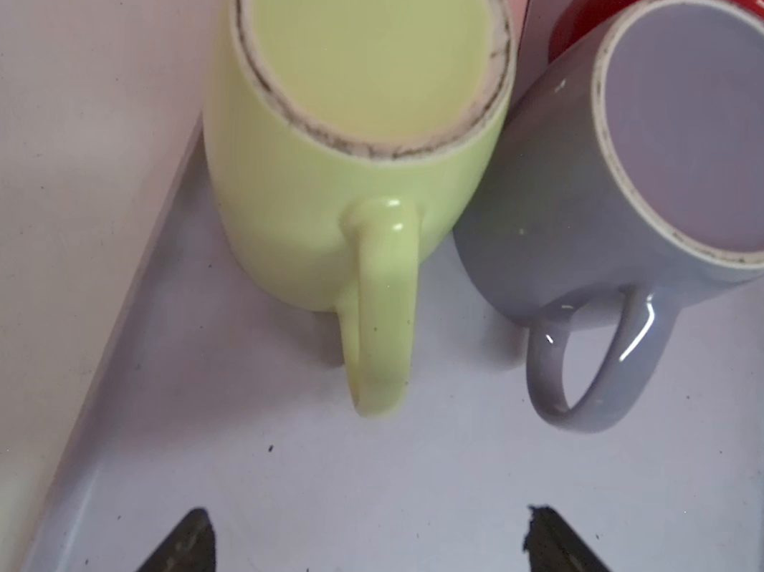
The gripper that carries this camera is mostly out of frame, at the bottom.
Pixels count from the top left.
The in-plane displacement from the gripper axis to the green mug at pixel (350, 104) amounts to 0.3 centimetres to the left and 7.3 centimetres up.
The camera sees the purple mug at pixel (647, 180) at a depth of 12.0 centimetres.
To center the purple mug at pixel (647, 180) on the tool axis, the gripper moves 7.0 centimetres to the right and 5.2 centimetres up.
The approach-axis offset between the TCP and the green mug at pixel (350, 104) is 3.2 centimetres.
